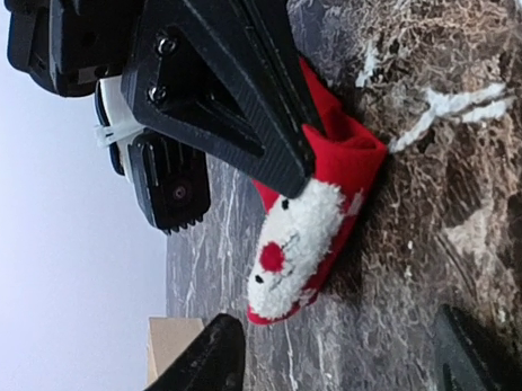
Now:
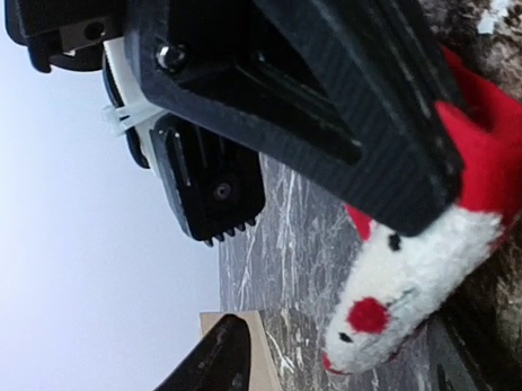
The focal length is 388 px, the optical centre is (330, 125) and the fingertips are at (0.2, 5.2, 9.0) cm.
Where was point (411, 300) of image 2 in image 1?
[296, 243]
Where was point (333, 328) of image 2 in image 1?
[251, 275]
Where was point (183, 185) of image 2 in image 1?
[152, 185]
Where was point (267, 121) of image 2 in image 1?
[215, 135]
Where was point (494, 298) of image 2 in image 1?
[360, 266]
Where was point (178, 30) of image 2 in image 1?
[164, 79]
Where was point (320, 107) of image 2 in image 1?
[246, 128]
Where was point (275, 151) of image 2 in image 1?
[219, 153]
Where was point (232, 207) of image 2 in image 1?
[186, 205]
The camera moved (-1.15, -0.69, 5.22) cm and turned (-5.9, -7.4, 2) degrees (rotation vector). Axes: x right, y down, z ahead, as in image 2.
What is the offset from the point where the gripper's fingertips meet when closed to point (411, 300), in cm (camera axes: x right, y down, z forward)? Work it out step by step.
Same point in image 1: (296, 243)
Lens distortion: significant, but it mostly cancels in the depth
Without the rotation = (296, 243) rotated by (5.9, 7.4, -2) degrees = (350, 200)
Shift in y = 200 - 300 = -100 px
Pixels from centre = 200 - 125 = 75 px
Depth = (focal length * move down - pixels from centre * move ahead) / shift = (388 * (-0.69) - 75 * 5.22) / (-100) = (-267.72 - 391.5) / (-100) = -659.22 / (-100) = 6.6 cm
Right of the camera ≈ 1.5 cm
Down from the camera ≈ 3.2 cm
From the fingertips = (right, down, depth) - fingertips = (1.5, 3.2, 6.6) - (0.2, 5.2, 9.0) = (1.3, -2.0, -2.4) cm
Would closing now pinch that exact spot? no
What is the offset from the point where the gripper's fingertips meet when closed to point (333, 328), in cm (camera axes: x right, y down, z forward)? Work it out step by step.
Same point in image 1: (251, 275)
Lens distortion: significant, but it mostly cancels in the depth
Without the rotation = (251, 275) rotated by (5.9, 7.4, -2) degrees = (308, 230)
Shift in y = 230 - 328 = -98 px
Pixels from centre = 230 - 125 = 105 px
Depth = (focal length * move down - pixels from centre * move ahead) / shift = (388 * (-0.69) - 105 * 5.22) / (-98) = (-267.72 - 548.1) / (-98) = -815.82 / (-98) = 8.3 cm
Right of the camera ≈ 0.1 cm
Down from the camera ≈ 4.8 cm
From the fingertips = (right, down, depth) - fingertips = (0.1, 4.8, 8.3) - (0.2, 5.2, 9.0) = (-0.1, -0.4, -0.7) cm
Would closing now pinch that exact spot? yes
